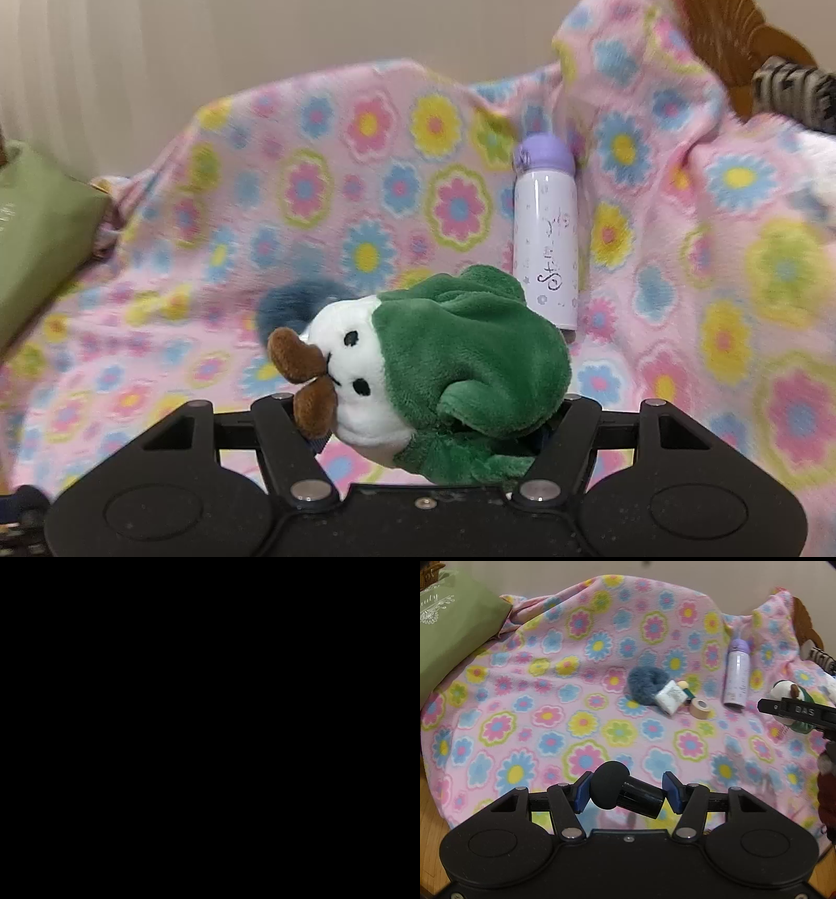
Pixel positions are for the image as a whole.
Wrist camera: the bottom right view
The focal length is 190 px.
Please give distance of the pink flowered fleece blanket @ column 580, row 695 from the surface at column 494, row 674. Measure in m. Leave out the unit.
0.200
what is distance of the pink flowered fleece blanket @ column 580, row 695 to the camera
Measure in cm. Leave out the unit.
38.8
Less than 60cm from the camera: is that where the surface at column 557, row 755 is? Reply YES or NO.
YES
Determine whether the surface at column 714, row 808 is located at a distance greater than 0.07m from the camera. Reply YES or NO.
YES
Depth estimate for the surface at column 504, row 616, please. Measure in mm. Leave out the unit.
354
